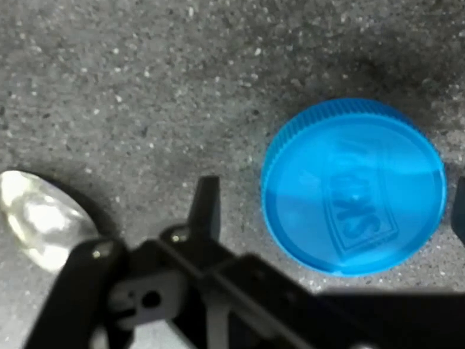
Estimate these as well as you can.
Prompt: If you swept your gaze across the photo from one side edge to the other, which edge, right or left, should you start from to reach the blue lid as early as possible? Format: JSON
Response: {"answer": "right"}

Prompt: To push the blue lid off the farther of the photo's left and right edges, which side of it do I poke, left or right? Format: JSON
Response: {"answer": "right"}

